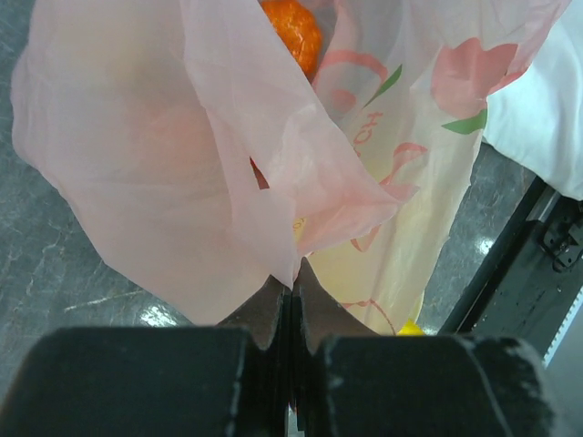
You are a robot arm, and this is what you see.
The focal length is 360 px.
Q1. I'm wondering how far the spot at <480, 384> is from the spot at <141, 319>. In centimetres, please. Return JSON.
A1. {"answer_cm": 34.9}

Q2. The spot at <141, 319> — depth, in centimetres? Return JSON.
A2. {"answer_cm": 33.1}

Q3. Could you estimate how far the spot at <477, 260> is from the camera, in centimetres? Return JSON.
A3. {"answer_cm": 44.4}

